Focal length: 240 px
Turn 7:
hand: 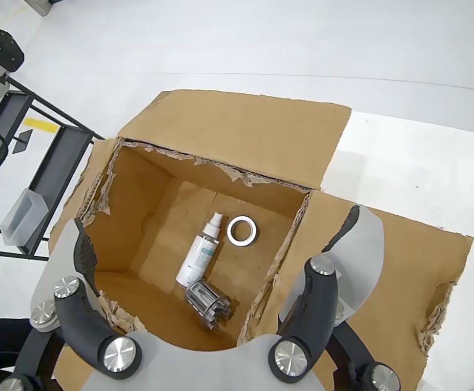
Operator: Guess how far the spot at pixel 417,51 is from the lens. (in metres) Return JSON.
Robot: {"estimate_m": 1.07}
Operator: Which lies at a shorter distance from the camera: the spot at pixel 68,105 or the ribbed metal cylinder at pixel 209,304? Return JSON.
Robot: {"estimate": "ribbed metal cylinder at pixel 209,304"}
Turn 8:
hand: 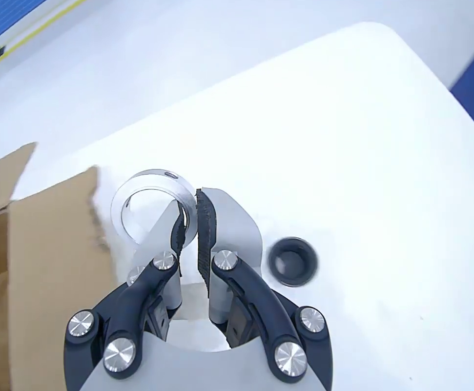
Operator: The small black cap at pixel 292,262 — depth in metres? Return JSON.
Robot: {"estimate_m": 0.26}
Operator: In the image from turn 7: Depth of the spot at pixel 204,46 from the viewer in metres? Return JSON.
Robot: {"estimate_m": 1.64}
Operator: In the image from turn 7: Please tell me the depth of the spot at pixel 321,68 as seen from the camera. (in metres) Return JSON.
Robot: {"estimate_m": 1.23}
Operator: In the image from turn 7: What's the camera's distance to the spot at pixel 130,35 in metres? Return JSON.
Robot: {"estimate_m": 2.02}
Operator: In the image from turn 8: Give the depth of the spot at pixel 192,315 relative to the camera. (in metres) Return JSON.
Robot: {"estimate_m": 0.32}
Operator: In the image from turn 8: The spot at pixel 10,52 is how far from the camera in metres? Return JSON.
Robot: {"estimate_m": 1.99}
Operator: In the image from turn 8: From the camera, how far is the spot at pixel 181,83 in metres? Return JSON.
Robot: {"estimate_m": 1.35}
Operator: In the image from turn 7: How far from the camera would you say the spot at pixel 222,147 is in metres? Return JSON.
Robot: {"estimate_m": 0.27}
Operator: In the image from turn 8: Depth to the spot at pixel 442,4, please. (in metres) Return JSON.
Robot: {"estimate_m": 1.15}
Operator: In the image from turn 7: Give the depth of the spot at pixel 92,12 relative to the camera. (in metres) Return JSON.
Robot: {"estimate_m": 2.52}
